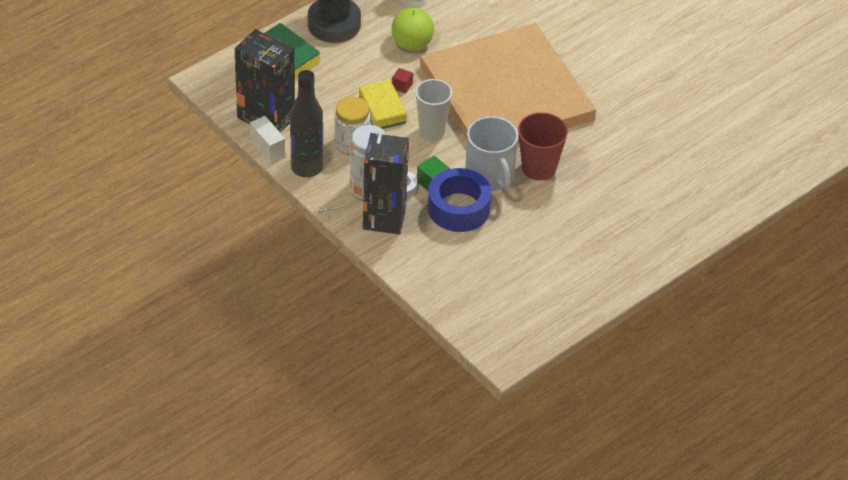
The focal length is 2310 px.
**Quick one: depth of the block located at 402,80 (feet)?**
about 14.4 feet

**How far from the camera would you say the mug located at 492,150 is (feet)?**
about 14.1 feet

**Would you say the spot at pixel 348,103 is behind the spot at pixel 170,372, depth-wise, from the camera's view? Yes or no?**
no

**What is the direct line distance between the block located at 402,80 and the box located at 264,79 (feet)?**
about 1.0 feet

